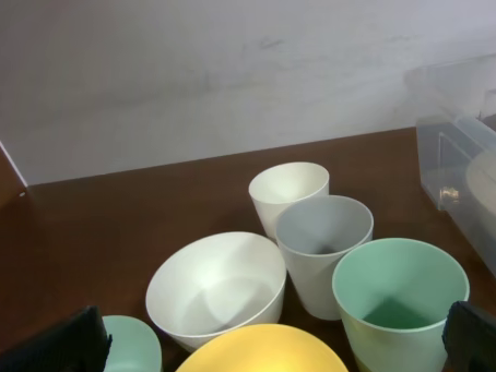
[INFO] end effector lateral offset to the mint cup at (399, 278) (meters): 0.09 right
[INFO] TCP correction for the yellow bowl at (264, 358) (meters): 0.01 left, then 0.14 down
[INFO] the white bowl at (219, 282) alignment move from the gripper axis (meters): 0.06 left, then 0.16 down
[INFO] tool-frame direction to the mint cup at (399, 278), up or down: down
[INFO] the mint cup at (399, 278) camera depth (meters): 0.25
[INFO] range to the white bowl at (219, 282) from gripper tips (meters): 0.27
